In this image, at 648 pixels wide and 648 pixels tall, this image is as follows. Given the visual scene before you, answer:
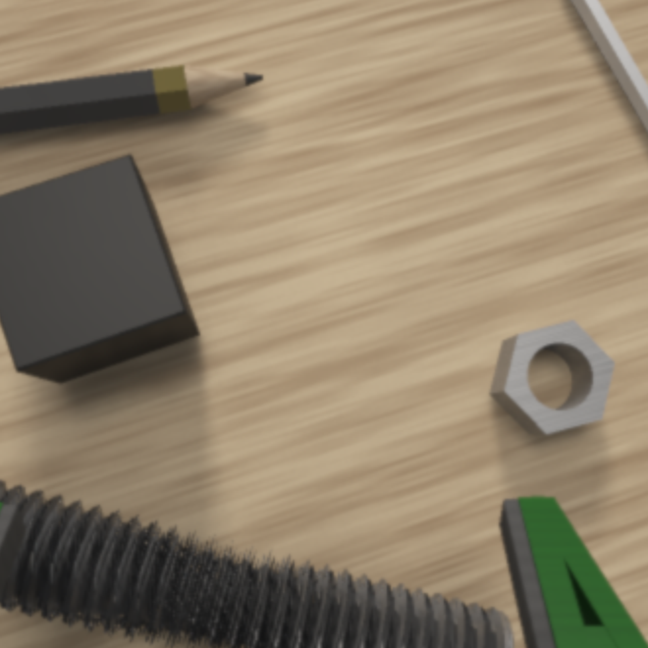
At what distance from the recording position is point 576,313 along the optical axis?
15.8 cm

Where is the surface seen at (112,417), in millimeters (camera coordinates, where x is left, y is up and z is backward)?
(40, -18, -148)

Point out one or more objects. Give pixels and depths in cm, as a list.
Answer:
- block (81, 271): 12.4 cm
- nut (580, 366): 15.1 cm
- pencil (2, 110): 14.6 cm
- bolt (108, 572): 12.2 cm

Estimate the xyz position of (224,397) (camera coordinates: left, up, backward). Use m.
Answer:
(0.019, -0.014, -0.150)

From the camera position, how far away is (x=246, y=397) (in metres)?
0.15

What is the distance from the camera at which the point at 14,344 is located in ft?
0.40

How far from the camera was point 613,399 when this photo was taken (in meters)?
0.16

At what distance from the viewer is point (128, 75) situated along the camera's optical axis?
0.488 ft

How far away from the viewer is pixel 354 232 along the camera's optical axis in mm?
157

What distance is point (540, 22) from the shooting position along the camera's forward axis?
0.17 metres

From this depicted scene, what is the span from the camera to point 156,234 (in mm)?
126
